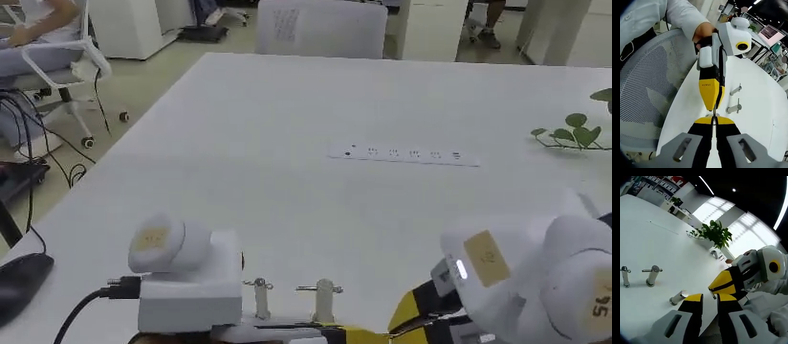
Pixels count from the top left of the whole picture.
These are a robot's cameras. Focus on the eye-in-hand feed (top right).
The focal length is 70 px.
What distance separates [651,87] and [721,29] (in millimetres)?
218

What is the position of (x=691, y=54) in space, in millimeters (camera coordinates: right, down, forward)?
(-53, -126, 294)

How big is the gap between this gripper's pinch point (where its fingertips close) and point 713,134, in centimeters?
12.5

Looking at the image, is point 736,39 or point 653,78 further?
point 653,78

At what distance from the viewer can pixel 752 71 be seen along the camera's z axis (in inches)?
16.90

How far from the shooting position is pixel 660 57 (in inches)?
6.94

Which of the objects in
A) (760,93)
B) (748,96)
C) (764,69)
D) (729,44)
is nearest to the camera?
(729,44)

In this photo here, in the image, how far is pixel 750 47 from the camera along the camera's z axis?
12.4 cm

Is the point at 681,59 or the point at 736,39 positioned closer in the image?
the point at 736,39

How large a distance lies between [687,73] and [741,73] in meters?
0.29

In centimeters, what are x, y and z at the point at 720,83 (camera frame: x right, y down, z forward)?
(3.2, -0.1, 13.6)

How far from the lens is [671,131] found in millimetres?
174

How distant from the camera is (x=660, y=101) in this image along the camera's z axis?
0.673 feet

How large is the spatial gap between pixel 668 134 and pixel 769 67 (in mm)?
2564

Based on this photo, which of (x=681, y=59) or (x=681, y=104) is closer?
(x=681, y=104)

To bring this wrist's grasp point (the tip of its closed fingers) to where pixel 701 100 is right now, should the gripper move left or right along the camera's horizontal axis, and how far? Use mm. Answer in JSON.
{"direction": "left", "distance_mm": 25}

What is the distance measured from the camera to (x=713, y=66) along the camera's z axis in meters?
0.10

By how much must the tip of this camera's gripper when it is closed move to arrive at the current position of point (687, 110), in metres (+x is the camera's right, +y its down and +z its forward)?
(-0.067, 0.020, 0.095)

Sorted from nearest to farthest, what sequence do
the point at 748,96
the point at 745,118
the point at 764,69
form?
1. the point at 745,118
2. the point at 748,96
3. the point at 764,69

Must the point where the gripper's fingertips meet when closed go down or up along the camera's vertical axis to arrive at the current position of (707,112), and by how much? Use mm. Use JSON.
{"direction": "down", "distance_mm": 32}

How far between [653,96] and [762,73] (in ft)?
2.31

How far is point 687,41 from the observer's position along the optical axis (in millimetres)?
247

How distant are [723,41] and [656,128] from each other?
303 mm

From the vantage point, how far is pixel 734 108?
0.21 metres

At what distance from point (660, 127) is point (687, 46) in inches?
12.27

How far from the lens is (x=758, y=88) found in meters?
0.36

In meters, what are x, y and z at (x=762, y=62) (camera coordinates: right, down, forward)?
(1.847, -0.697, 1.769)
